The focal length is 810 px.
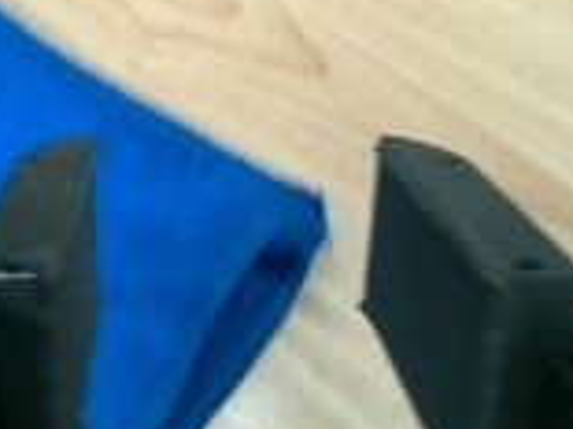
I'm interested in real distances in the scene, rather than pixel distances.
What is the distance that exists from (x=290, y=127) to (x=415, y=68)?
1.28 inches

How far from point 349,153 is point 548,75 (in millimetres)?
49

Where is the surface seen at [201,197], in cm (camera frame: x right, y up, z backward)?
(-1.7, 0.3, -15.7)

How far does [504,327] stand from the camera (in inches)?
2.98

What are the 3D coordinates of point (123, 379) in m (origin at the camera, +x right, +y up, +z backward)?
(-0.029, -0.029, -0.142)

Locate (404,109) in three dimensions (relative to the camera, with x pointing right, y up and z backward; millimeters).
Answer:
(25, 23, -177)

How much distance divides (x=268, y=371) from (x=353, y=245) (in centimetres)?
3.0

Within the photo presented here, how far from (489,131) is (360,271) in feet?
0.143

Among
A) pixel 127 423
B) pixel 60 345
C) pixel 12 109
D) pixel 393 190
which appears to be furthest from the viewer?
pixel 12 109

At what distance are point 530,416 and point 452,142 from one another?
102 mm

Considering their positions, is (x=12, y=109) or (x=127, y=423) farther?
(x=12, y=109)

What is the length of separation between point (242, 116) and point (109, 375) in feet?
0.204

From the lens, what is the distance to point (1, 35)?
6.68 inches

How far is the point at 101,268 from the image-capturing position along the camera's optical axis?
0.492ft

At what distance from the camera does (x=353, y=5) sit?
0.188 meters

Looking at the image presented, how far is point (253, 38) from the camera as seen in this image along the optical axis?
0.595 feet

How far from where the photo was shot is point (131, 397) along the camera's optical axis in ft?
0.463

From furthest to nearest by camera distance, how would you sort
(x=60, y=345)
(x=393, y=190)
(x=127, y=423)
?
(x=127, y=423) > (x=393, y=190) > (x=60, y=345)

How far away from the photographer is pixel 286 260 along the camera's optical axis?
0.511 feet

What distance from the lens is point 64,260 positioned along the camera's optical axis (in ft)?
0.249

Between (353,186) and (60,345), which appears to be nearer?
(60,345)

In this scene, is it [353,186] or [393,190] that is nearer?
[393,190]

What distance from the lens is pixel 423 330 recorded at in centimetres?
9.0
